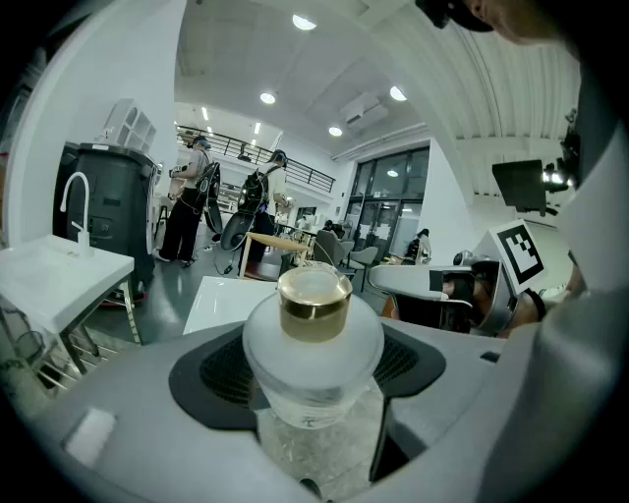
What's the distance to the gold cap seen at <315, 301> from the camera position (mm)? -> 64 mm
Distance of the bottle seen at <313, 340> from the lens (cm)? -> 6.9 cm
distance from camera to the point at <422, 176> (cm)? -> 378.0 cm
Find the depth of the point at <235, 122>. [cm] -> 429.3 cm
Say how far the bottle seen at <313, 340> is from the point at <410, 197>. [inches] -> 207.3 in
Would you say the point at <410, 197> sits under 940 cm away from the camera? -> yes
